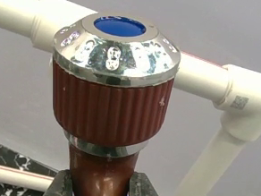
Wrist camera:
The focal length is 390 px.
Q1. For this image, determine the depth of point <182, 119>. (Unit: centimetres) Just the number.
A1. 60.7

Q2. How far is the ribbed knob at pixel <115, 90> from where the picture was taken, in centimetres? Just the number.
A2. 10.3

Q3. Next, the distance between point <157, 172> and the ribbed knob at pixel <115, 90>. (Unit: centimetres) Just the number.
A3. 57.6

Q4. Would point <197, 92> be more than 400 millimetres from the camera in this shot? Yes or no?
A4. No

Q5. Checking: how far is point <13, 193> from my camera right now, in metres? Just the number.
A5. 0.591

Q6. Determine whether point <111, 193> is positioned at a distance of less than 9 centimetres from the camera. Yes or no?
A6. No

